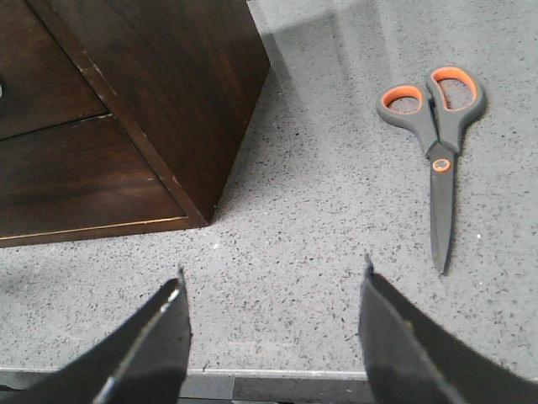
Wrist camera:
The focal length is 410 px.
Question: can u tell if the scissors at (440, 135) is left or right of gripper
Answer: right

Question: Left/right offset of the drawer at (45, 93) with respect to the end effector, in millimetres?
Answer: 137 millimetres to the left

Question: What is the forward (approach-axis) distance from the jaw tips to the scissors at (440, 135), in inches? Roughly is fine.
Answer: 8 inches

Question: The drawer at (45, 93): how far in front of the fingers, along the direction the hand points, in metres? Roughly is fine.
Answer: 0.16 metres

